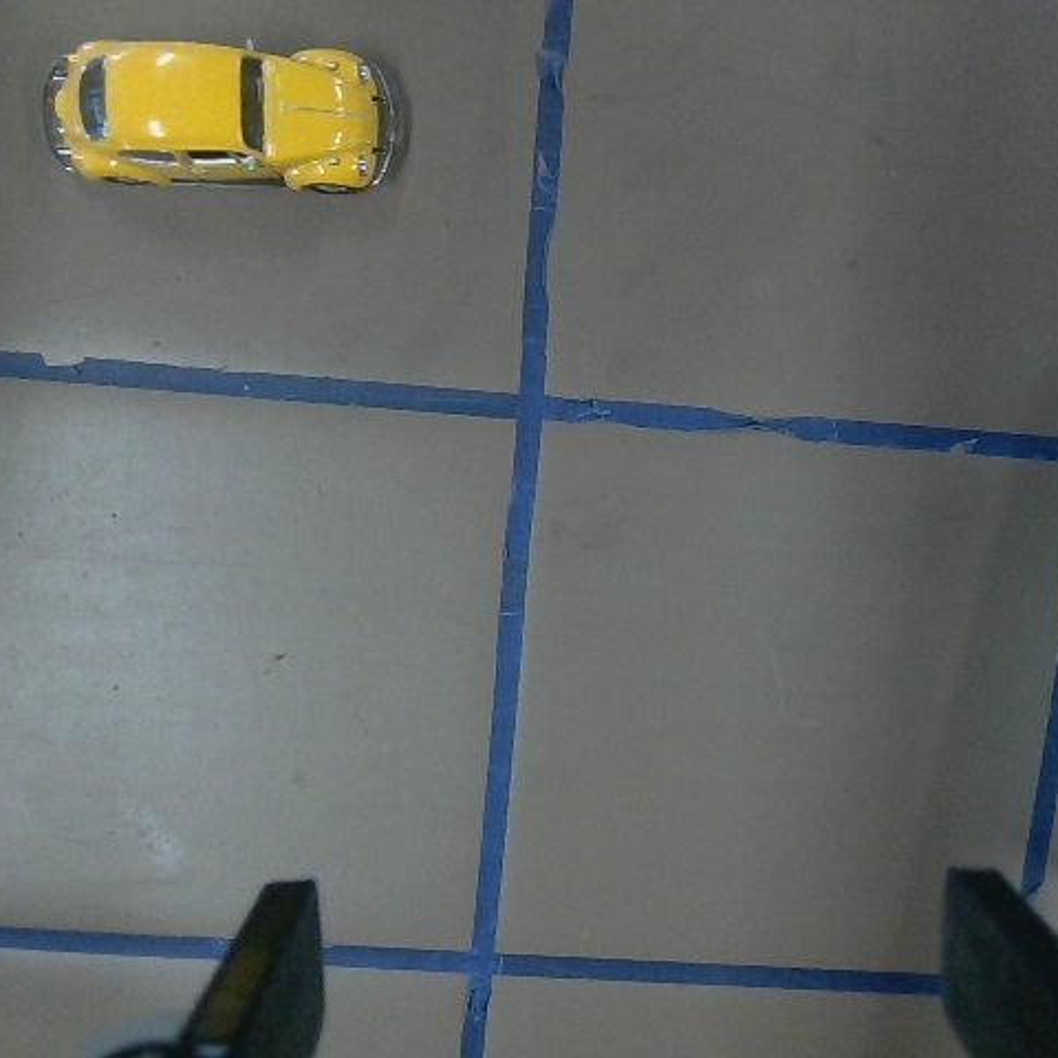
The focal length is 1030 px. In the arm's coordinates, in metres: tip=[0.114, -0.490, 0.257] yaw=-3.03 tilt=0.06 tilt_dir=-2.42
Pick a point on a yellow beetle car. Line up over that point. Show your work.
Yellow beetle car: at (139, 111)
Where the gripper would land: (548, 621)
Error right in the picture: about -0.140 m
Error up in the picture: about 0.192 m
Picture right, in the arm's axes = (cos(yaw), sin(yaw)) = (cos(-3.03), sin(-3.03)) = (-0.994, -0.111)
Picture up, in the arm's axes = (-sin(yaw), cos(yaw)) = (0.111, -0.994)
Move = error right * picture right + error up * picture up = -0.140 * (-0.994, -0.111) + 0.192 * (0.111, -0.994) = (0.160, -0.175) m
Target = tip + move = (0.114, -0.490) + (0.160, -0.175) = (0.274, -0.665) m
Length of the move = sqrt(0.160^2 + (-0.175)^2) = 0.237 m
Lined up before moving (within 0.02 m)? 0.237 >= 0.02, so no
